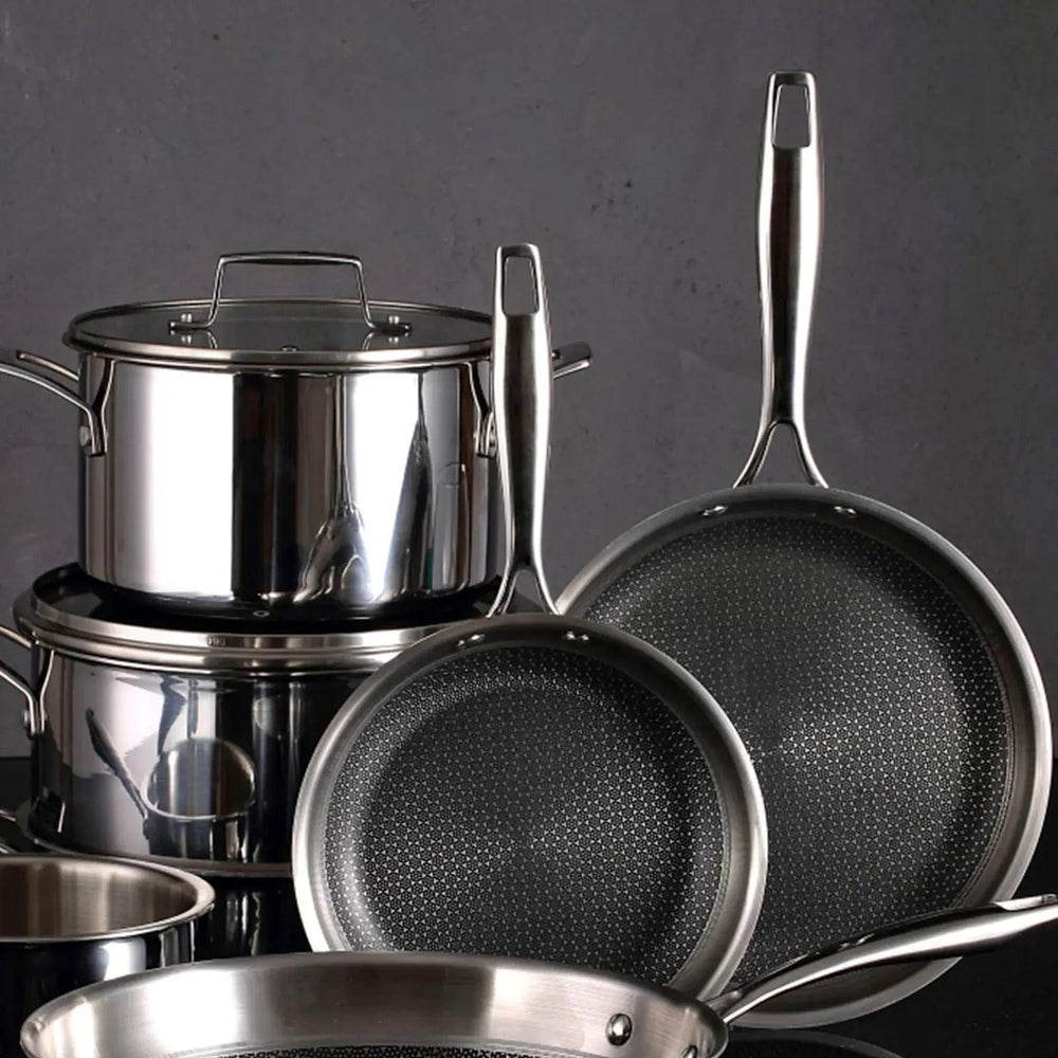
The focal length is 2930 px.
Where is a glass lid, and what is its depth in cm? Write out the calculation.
Location: (285, 327)
Opposite edges: (72, 324), (491, 327)
Span in the image = √((491 - 72)² + (327 - 324)²) = 419 px
Real span ≈ 23.4 cm
Depth = focal length · real span / span in the image = 2930 · 23.4 / 419 = 163.6 cm
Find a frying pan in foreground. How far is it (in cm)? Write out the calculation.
Location: (840, 658)
Opposite edges: (773, 80), (922, 984)
Span in the image = √((922 - 773)² + (984 - 80)²) = 916 px
Real span ≈ 49.1 cm
Depth = focal length · real span / span in the image = 2930 · 49.1 / 916 = 157.1 cm
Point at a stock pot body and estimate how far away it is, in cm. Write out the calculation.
Location: (289, 485)
Opposite edges: (83, 478), (498, 494)
Span in the image = √((498 - 83)² + (494 - 478)²) = 415 px
Real span ≈ 22.5 cm
Depth = focal length · real span / span in the image = 2930 · 22.5 / 415 = 158.9 cm
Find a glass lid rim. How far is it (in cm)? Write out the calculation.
Location: (275, 357)
Opposite edges: (66, 334), (491, 338)
Span in the image = √((491 - 66)² + (338 - 334)²) = 425 px
Real span ≈ 23.0 cm
Depth = focal length · real span / span in the image = 2930 · 23.0 / 425 = 158.6 cm
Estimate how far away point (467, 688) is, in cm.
152.2
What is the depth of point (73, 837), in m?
1.626
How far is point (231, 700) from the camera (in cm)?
157.0
